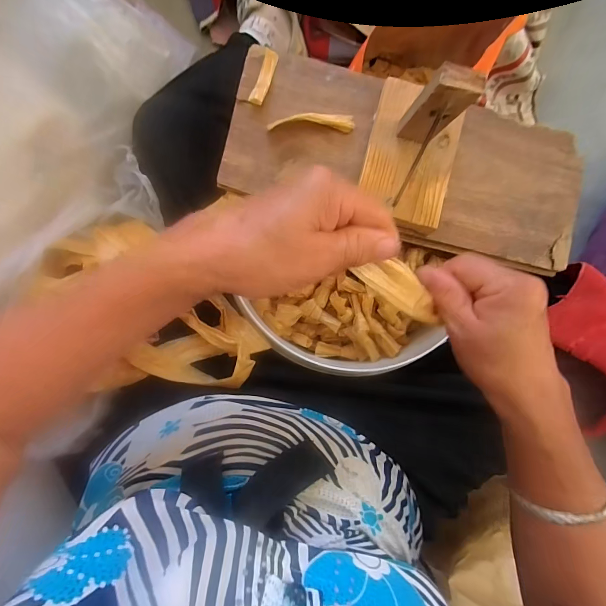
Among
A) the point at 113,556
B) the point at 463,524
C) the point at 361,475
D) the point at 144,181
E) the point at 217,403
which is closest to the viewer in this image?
the point at 113,556

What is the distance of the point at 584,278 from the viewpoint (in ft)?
1.347

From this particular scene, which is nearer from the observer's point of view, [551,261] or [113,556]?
[113,556]

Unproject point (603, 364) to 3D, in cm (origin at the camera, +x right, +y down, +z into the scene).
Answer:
(31.7, 6.5, 36.4)

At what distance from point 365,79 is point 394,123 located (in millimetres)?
71

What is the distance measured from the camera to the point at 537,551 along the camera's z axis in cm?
26.8

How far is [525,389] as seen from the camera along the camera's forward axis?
0.721 feet

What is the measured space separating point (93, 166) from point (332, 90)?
0.268m

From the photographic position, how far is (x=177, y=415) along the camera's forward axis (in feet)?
1.084

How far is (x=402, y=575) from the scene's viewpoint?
0.217m

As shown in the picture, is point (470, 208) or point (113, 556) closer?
point (113, 556)

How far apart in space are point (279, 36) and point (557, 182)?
49.6 centimetres

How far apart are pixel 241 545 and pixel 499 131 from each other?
446mm

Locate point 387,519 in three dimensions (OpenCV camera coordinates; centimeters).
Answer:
(6.8, 17.4, 27.8)

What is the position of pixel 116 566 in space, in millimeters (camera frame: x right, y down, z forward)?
(-91, 128, 168)

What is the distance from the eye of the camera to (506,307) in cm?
21.6

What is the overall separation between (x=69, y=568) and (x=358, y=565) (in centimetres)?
15.4

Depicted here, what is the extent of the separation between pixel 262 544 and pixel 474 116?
1.427 ft

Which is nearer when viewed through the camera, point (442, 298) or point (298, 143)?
point (442, 298)

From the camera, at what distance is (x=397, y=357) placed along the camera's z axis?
0.404 m

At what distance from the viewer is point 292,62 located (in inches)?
14.16

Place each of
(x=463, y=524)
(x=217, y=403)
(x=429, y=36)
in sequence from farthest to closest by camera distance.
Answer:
1. (x=429, y=36)
2. (x=463, y=524)
3. (x=217, y=403)

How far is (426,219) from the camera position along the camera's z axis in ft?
1.143
